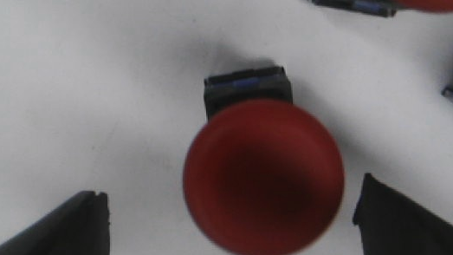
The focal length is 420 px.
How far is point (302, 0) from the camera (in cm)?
16.5
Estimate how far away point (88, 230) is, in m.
0.102
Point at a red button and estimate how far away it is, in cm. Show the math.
Position in the image: (263, 171)
Edge pixels: (184, 179), (343, 179)
Size in the image = 343 - 184 = 159 px
True size ≈ 3.8 cm
Depth = focal length * true size / size in the image = 420 * 3.8 / 159 = 10.0 cm
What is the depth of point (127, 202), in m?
0.182
